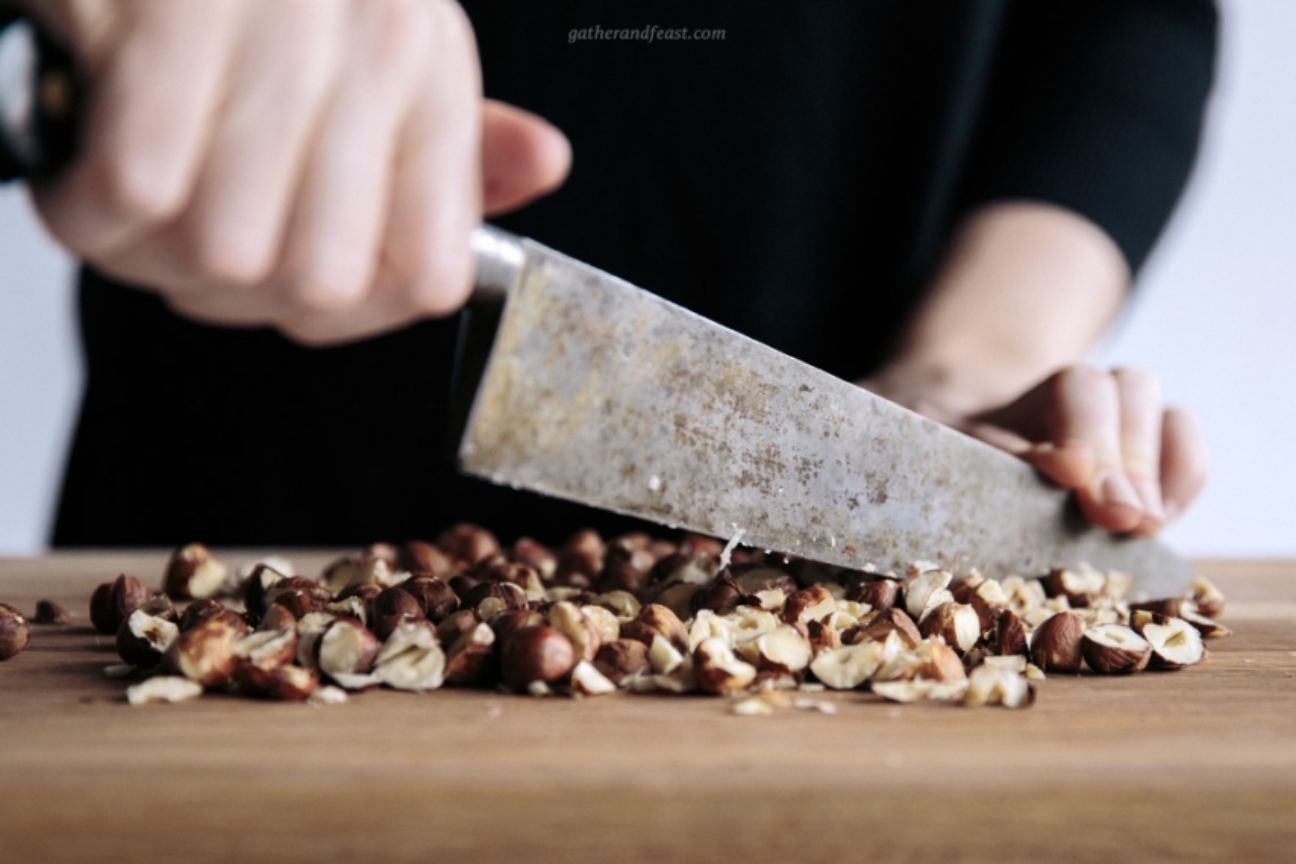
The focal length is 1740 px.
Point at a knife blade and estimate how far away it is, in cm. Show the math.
Pixel: (740, 438)
Edges: (467, 341), (1183, 584)
Size in the image = √((1183 - 467)² + (584 - 341)²) = 756 px
Real size ≈ 19.5 cm
Distance from the camera = focal length × real size / size in the image = 1740 × 19.5 / 756 = 44.9 cm
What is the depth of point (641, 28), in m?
0.673
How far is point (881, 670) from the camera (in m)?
0.421
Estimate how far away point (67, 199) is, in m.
0.350
